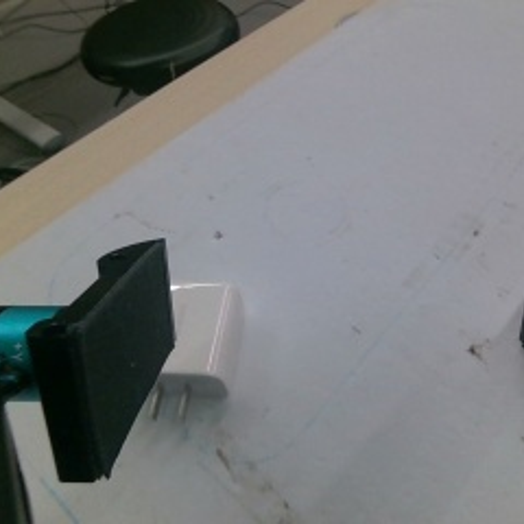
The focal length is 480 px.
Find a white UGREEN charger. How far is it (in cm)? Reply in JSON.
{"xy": [197, 374], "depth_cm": 20.2}
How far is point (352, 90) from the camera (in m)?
0.364
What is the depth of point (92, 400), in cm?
7.0
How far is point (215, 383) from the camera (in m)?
0.206
